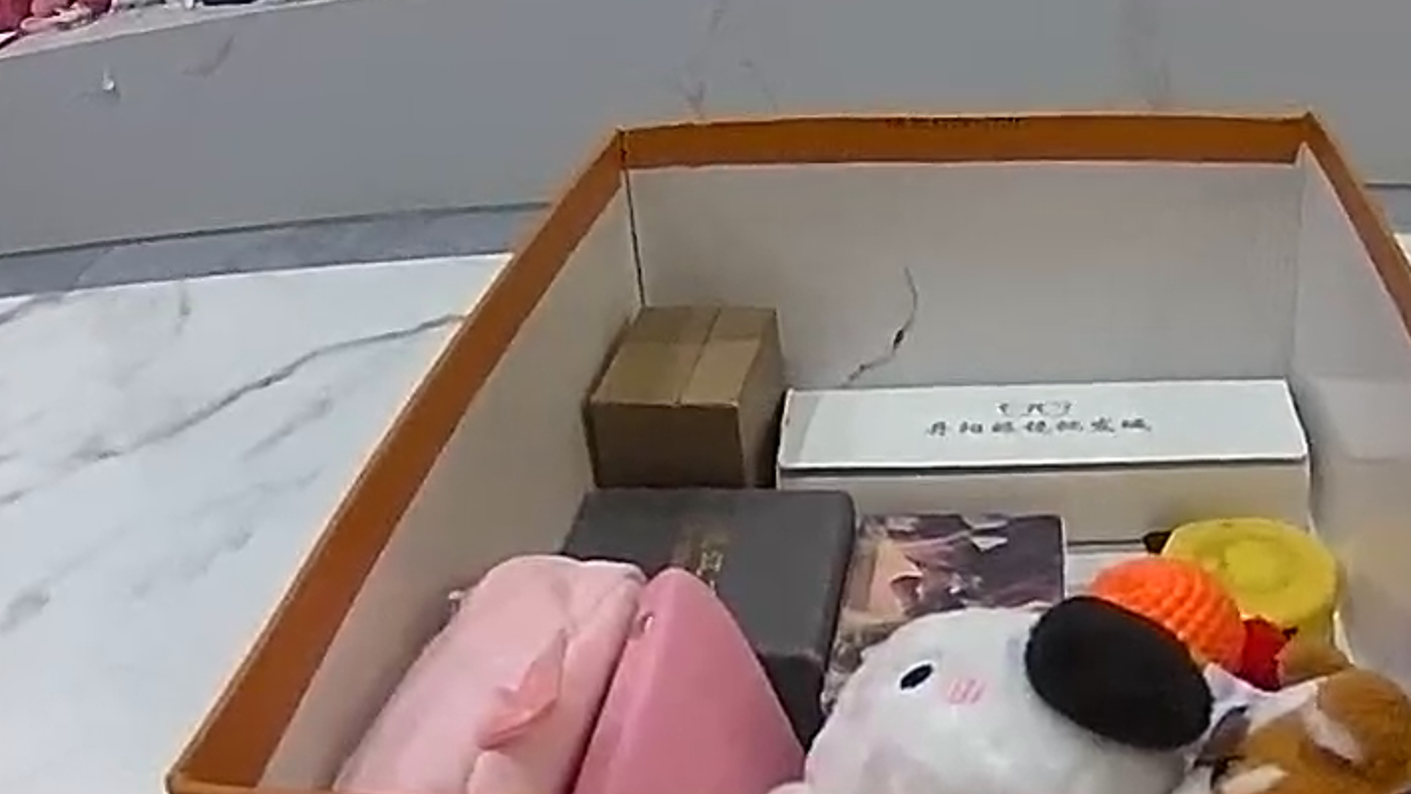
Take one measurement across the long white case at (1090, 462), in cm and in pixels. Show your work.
Real size ≈ 14.7 cm
Opposite edges: (780, 471), (1308, 457)
Size in the image = √((1308 − 780)² + (471 − 457)²) = 528 px
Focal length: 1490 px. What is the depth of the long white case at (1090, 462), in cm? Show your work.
Distance = focal length × real size / size in the image = 1490 × 14.7 / 528 = 41.5 cm
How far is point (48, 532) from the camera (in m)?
0.430
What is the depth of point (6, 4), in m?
1.785
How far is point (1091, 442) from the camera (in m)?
0.409
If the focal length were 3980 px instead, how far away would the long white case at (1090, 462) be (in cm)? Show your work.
Distance = focal length × real size / size in the image = 3980 × 14.7 / 528 = 110.8 cm
